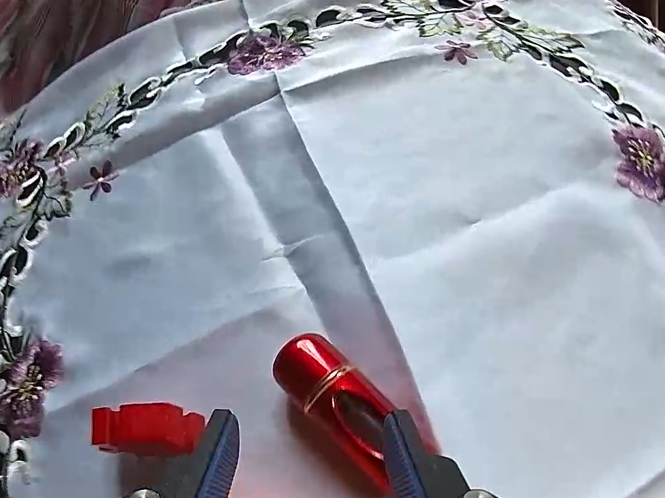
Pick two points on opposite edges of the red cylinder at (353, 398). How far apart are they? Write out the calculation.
True size ≈ 2.4 cm
Opposite edges: (324, 428), (370, 383)
Apparent size = sqrt((370 - 324)^2 + (428 - 383)^2) = 64 px
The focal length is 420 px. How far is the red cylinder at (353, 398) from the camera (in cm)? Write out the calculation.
Depth = focal length * true size / apparent size = 420 * 2.4 / 64 = 15.8 cm
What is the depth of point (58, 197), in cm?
25.5
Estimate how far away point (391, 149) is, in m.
0.22
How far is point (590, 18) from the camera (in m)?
0.25
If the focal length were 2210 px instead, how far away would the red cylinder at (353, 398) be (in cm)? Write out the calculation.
Depth = focal length * true size / apparent size = 2210 * 2.4 / 64 = 82.9 cm
